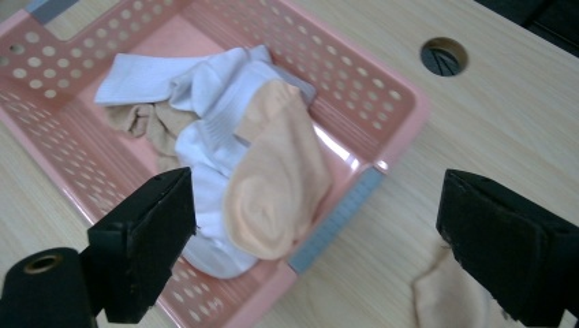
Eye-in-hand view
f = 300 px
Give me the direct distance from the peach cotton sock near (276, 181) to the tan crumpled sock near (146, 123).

Somewhere around 0.141 m.

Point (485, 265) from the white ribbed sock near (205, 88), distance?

It's about 0.237 m.

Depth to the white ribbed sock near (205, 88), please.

It's roughly 0.257 m from the lens.

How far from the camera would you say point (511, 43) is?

Approximately 0.309 m.

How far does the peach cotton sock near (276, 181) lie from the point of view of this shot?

Its depth is about 0.238 m.

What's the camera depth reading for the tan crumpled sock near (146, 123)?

I'd say 0.280 m.

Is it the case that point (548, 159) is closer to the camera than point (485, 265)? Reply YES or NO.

NO

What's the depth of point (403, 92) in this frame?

Roughly 0.208 m from the viewpoint.

